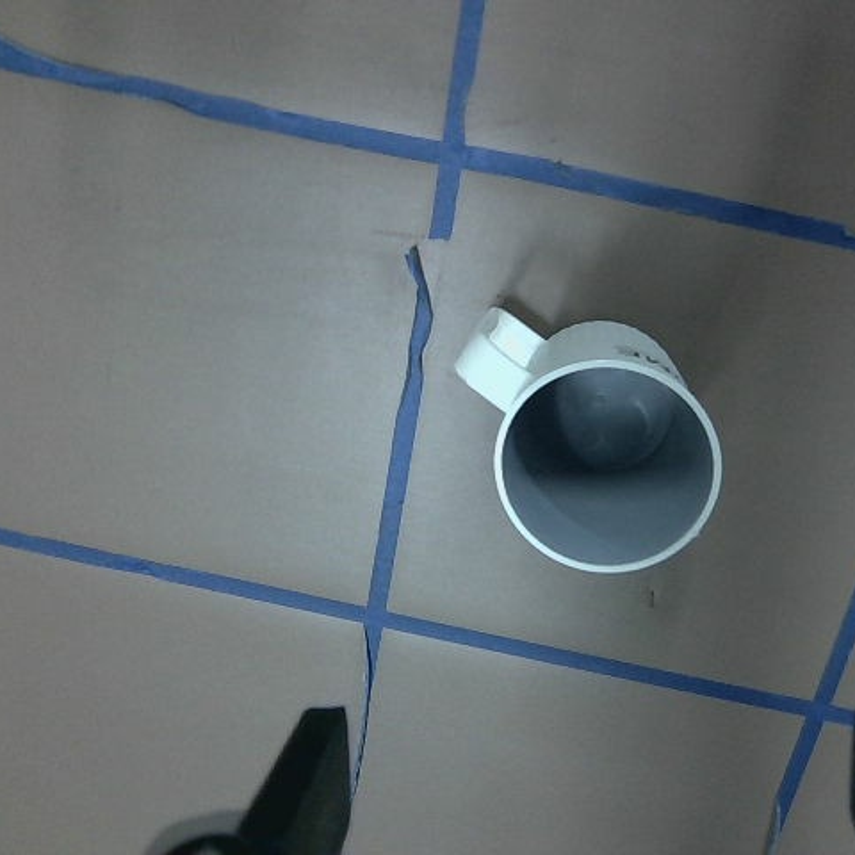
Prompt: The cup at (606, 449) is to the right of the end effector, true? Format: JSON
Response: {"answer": true}

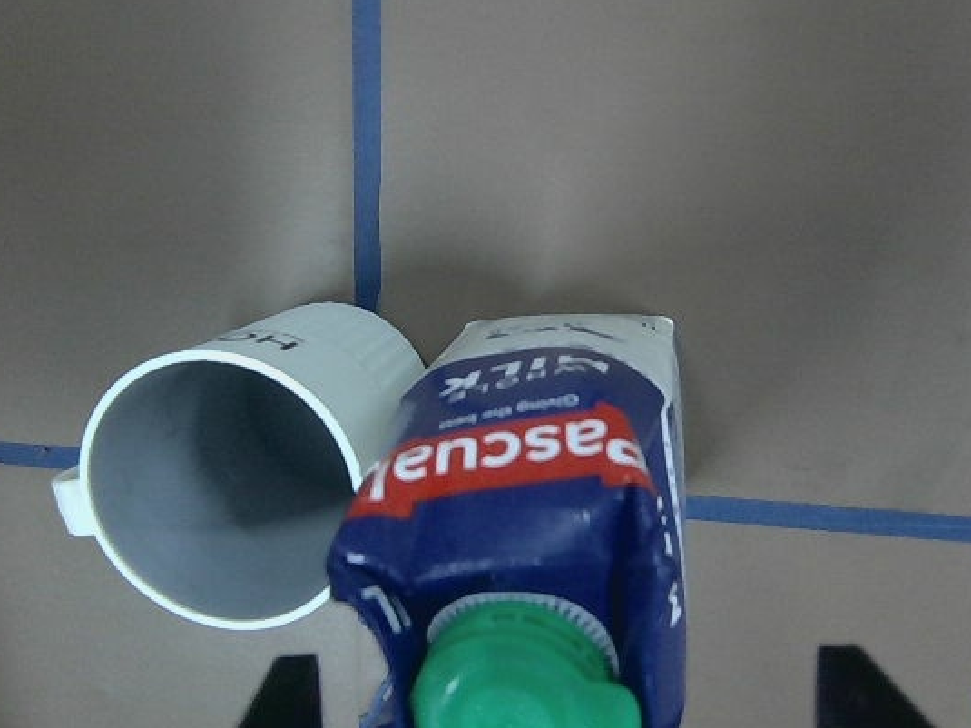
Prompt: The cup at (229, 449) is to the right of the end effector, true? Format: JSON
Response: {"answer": false}

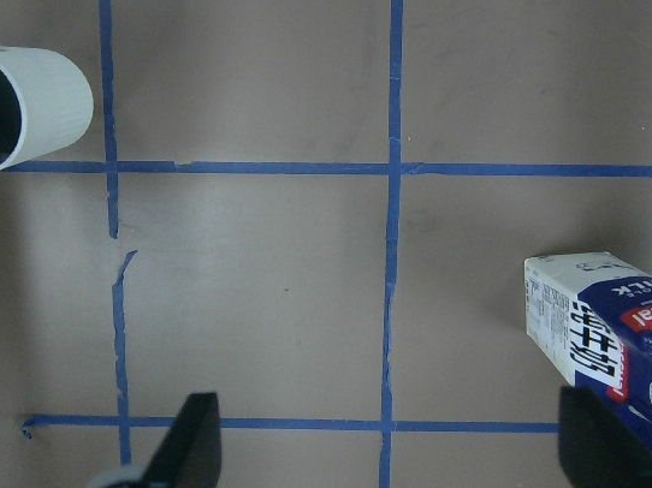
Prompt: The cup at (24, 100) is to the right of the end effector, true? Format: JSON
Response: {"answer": false}

